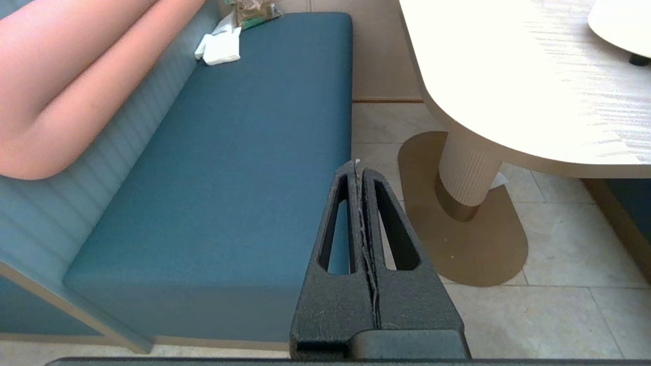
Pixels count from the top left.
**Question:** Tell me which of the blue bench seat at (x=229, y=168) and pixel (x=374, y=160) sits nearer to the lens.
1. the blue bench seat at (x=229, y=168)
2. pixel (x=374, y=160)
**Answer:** 1

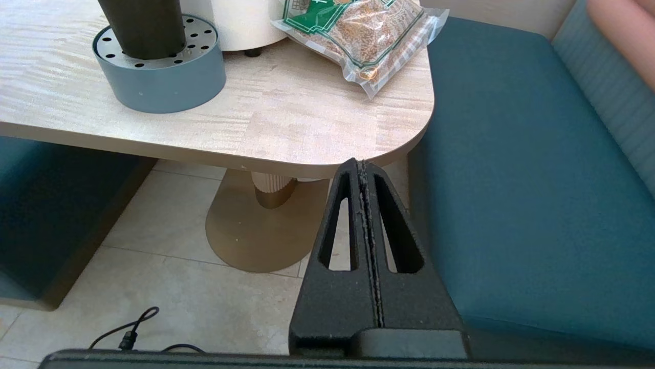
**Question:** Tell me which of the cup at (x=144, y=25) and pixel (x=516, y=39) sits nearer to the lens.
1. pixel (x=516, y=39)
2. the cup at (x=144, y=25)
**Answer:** 2

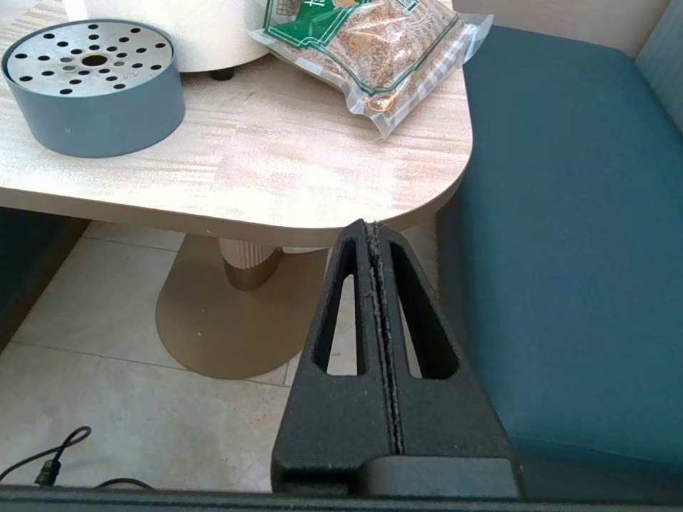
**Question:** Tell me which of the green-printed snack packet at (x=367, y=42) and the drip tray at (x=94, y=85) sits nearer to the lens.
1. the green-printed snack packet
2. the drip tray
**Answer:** 2

